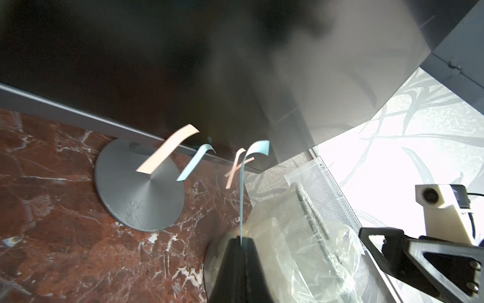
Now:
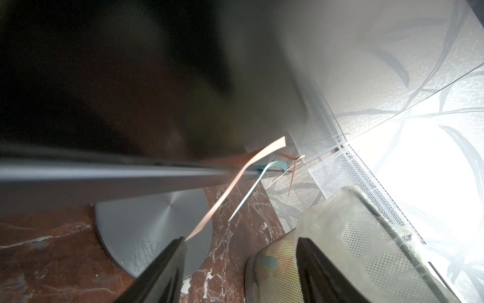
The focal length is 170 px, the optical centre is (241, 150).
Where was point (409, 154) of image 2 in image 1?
[374, 169]
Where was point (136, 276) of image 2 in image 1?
[118, 218]
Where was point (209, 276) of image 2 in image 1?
[174, 238]
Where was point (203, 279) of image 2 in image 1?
[168, 238]
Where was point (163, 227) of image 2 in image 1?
[142, 193]
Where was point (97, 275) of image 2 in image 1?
[91, 210]
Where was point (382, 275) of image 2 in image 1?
[294, 242]
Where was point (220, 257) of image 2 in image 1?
[187, 229]
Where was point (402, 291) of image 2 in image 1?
[305, 252]
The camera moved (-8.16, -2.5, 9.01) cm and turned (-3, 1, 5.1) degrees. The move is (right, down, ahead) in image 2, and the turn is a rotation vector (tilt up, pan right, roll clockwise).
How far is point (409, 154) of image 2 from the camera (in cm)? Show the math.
In image 1: (374, 169)
Lens distortion: small
Corrected for the turn = (374, 169) rotated by (3, -1, -5.1) degrees = (370, 148)
Disparity in x = 370 - 409 = -39 px
Pixels from centre = 370 - 241 = 129 px
Depth = (focal length · move right - pixels from centre · move ahead) / disparity = (170 · (-8.16) - 129 · 9.01) / (-39) = (-1387.2 - 1162.29) / (-39) = -2549.49 / (-39) = 65.4 cm
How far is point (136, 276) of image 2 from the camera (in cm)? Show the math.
In image 1: (118, 218)
Lens distortion: small, but non-square pixels can throw off triangulation
Estimated depth ≈ 18.5 cm
